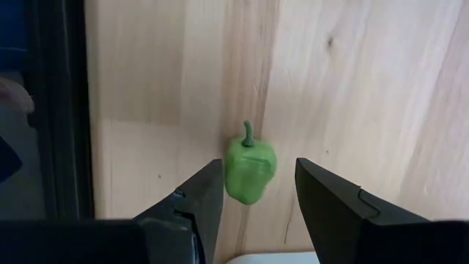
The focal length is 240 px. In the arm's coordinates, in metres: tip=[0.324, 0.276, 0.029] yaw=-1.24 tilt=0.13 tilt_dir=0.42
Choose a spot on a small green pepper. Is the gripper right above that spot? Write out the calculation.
Small green pepper: at (250, 169)
Spot straight below the gripper: (255, 166)
Gap right in the image ~ -0.003 m
Gap up in the image ~ -0.001 m
Image right, in the arm's axes = (cos(yaw), sin(yaw)) = (cos(-1.24), sin(-1.24)) = (0.325, -0.946)
Image up, in the arm's axes = (-sin(yaw), cos(yaw)) = (0.946, 0.325)
Move = gap right * image right + gap up * image up = -0.003 * (0.325, -0.946) + (-0.001) * (0.946, 0.325) = (-0.002, 0.003) m
Target = tip + move = (0.324, 0.276) + (-0.002, 0.003) = (0.322, 0.279) m
Length of the move = sqrt((-0.002)**2 + 0.003**2) = 0.004 m
Lined up (within 0.02 m)? 0.004 < 0.02, so yes
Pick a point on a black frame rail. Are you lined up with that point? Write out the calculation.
Black frame rail: at (59, 110)
Spot straight below the gripper: (255, 166)
Gap right in the image ~ -0.103 m
Gap up in the image ~ 0.026 m
Image right, in the arm's axes = (cos(yaw), sin(yaw)) = (cos(-1.24), sin(-1.24)) = (0.325, -0.946)
Image up, in the arm's axes = (-sin(yaw), cos(yaw)) = (0.946, 0.325)
Move = gap right * image right + gap up * image up = -0.103 * (0.325, -0.946) + 0.026 * (0.946, 0.325) = (-0.009, 0.106) m
Target = tip + move = (0.324, 0.276) + (-0.009, 0.106) = (0.315, 0.382) m
Length of the move = sqrt((-0.009)**2 + 0.106**2) = 0.106 m
Lined up (within 0.02 m)? 0.106 >= 0.02, so no
